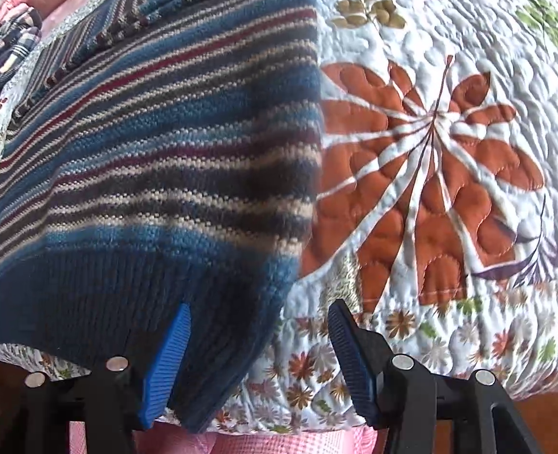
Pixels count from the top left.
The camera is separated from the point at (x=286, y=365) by thirteen centimetres.
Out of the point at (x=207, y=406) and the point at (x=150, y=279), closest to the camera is the point at (x=207, y=406).
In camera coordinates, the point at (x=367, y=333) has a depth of nine centimetres.
